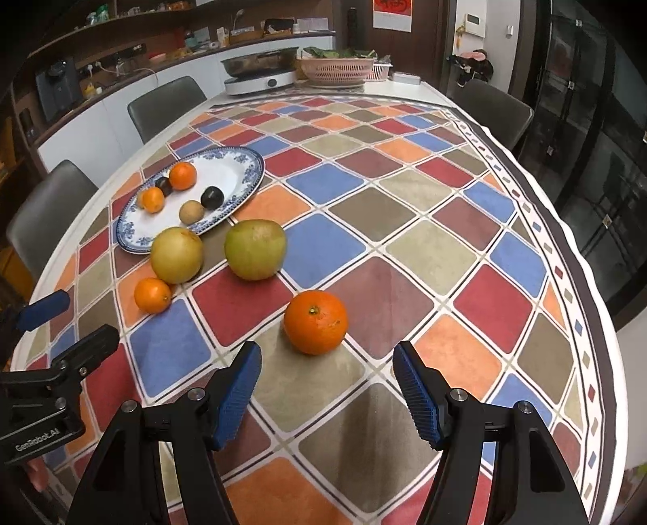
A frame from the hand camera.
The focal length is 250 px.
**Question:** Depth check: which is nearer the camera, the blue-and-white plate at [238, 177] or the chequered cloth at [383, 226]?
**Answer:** The chequered cloth

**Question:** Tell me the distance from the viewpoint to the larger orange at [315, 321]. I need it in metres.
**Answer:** Roughly 0.14 m

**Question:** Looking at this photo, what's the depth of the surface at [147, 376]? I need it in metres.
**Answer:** Roughly 0.15 m

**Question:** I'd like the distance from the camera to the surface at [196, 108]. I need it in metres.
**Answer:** Roughly 0.61 m

